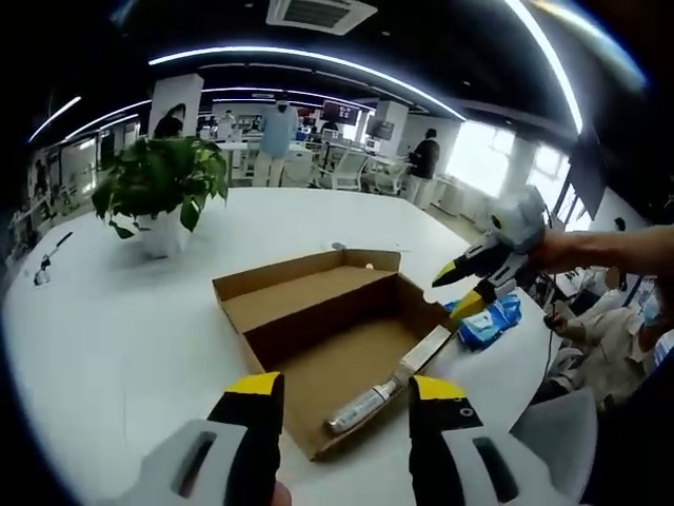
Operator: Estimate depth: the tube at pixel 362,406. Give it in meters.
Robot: 0.24 meters
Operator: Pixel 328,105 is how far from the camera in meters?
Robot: 2.48 meters
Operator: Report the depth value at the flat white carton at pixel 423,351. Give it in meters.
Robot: 0.29 meters
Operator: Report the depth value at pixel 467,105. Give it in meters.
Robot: 3.17 meters
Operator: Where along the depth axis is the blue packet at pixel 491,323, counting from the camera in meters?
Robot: 0.43 meters
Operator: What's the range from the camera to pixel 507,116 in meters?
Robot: 2.66 meters
